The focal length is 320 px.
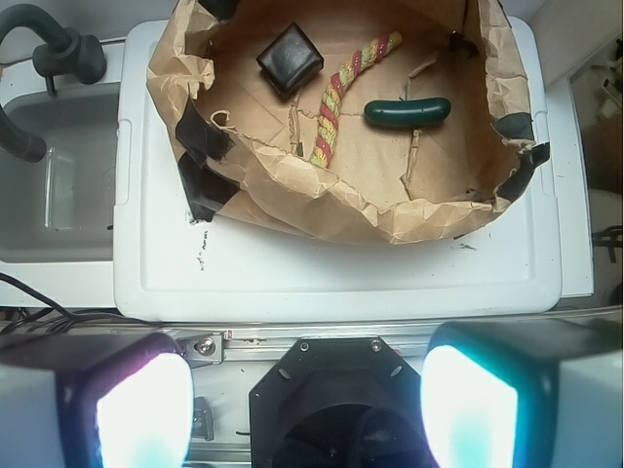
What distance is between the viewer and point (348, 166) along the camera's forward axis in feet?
0.985

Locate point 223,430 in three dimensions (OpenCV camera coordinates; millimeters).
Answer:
(-65, 173, 281)

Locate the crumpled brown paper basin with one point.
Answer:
(292, 200)

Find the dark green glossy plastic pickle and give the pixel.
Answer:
(407, 111)

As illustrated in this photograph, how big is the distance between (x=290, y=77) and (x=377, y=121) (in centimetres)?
8.7

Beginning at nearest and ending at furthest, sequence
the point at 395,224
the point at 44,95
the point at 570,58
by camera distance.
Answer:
1. the point at 395,224
2. the point at 570,58
3. the point at 44,95

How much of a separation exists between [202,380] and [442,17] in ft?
1.205

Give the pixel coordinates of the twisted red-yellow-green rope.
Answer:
[341, 87]

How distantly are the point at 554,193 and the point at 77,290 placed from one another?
0.471m

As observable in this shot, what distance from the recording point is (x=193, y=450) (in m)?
0.278

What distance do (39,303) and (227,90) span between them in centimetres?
27.6

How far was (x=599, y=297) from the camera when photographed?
0.292 meters

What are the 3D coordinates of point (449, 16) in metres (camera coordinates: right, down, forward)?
(0.120, -0.174, 0.235)

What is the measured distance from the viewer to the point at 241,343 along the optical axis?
287 mm

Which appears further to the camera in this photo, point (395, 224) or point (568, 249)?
point (568, 249)

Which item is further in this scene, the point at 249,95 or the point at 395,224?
the point at 249,95

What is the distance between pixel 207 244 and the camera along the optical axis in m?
0.295

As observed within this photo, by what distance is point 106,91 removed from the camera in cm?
31.7

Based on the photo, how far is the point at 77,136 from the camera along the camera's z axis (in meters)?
0.313

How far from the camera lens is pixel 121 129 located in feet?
0.997
